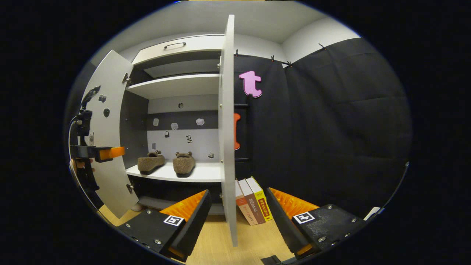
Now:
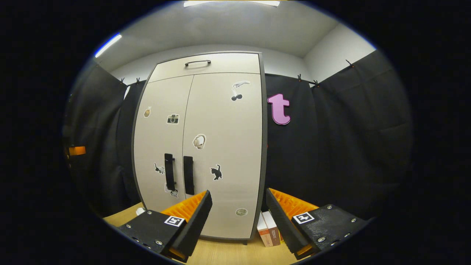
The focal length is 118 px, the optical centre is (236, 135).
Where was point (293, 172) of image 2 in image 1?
[268, 145]
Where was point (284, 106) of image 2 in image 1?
[256, 82]
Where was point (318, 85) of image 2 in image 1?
[291, 65]
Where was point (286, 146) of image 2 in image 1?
[259, 118]
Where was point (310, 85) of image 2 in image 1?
[283, 65]
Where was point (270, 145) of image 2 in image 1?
[242, 117]
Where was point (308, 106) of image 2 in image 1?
[281, 82]
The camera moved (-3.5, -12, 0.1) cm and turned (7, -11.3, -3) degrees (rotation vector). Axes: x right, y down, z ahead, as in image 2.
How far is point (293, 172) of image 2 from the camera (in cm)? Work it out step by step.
Match in image 1: (268, 145)
Lens distortion: too large to triangulate
Depth ≈ 80.3 cm
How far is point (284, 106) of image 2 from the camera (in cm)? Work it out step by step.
Match in image 1: (256, 82)
Lens distortion: too large to triangulate
Depth ≈ 90.5 cm
